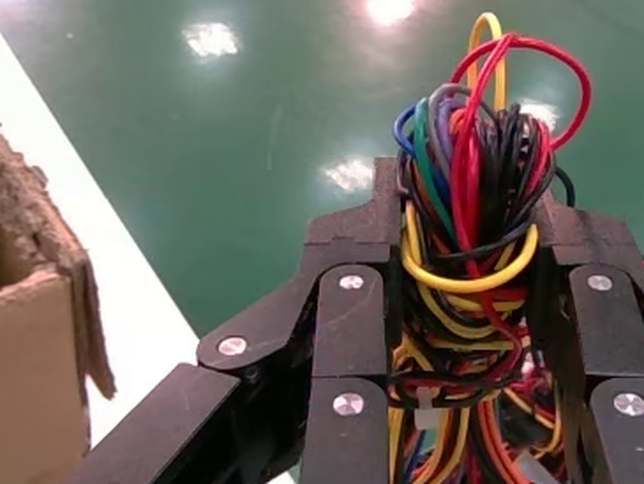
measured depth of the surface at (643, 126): 261cm.
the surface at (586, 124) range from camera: 254cm.
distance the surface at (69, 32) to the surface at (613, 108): 184cm.
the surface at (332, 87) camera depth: 245cm.
